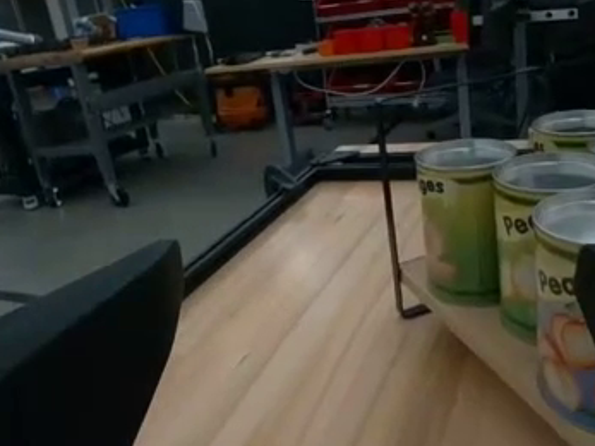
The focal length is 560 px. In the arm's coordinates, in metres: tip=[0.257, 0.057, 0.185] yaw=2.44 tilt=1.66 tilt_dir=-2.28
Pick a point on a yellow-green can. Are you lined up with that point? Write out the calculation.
Yellow-green can: at (539, 174)
Where the gripper would land if lowered vertically: below the image
Error right in the image ≈ 0.098 m
Error up in the image ≈ 0.212 m
Image right, in the arm's axes = (cos(yaw), sin(yaw)) = (cos(2.44), sin(2.44)) = (-0.764, 0.645)
Image up, in the arm's axes = (-sin(yaw), cos(yaw)) = (-0.645, -0.764)
Move = error right × image right + error up × image up = 0.098 × (-0.764, 0.645) + 0.212 × (-0.645, -0.764) = (-0.212, -0.099) m
Target = tip + move = (0.257, 0.057) + (-0.212, -0.099) = (0.045, -0.042) m
Length of the move = √((-0.212)² + (-0.099)²) = 0.234 m
Lined up (within 0.02 m)? 0.234 ≥ 0.02, so no
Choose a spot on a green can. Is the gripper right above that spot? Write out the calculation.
Green can: at (455, 163)
Where the gripper would land if lowered vertically: below the image
Error right in the image ≈ 0.056 m
Error up in the image ≈ 0.247 m
Image right, in the arm's axes = (cos(yaw), sin(yaw)) = (cos(2.44), sin(2.44)) = (-0.764, 0.645)
Image up, in the arm's axes = (-sin(yaw), cos(yaw)) = (-0.645, -0.764)
Move = error right × image right + error up × image up = 0.056 × (-0.764, 0.645) + 0.247 × (-0.645, -0.764) = (-0.202, -0.153) m
Target = tip + move = (0.257, 0.057) + (-0.202, -0.153) = (0.055, -0.096) m
Length of the move = √((-0.202)² + (-0.153)²) = 0.253 m
Lined up (within 0.02 m)? 0.253 ≥ 0.02, so no
